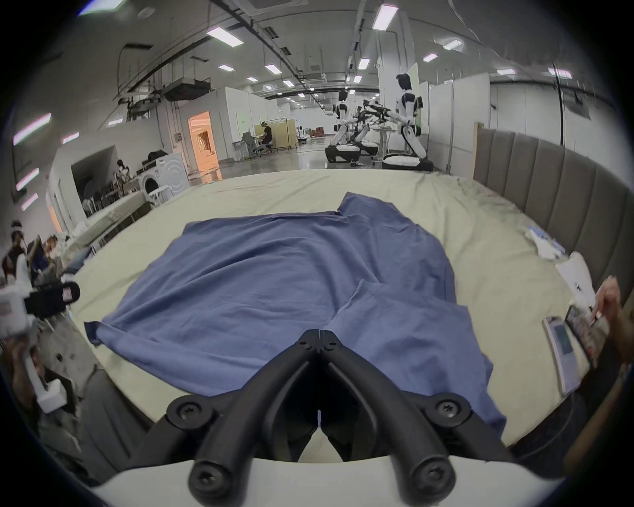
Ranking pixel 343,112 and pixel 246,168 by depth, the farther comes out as pixel 246,168.
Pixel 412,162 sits 2.07 meters from the camera.
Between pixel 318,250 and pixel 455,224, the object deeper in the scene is pixel 455,224.
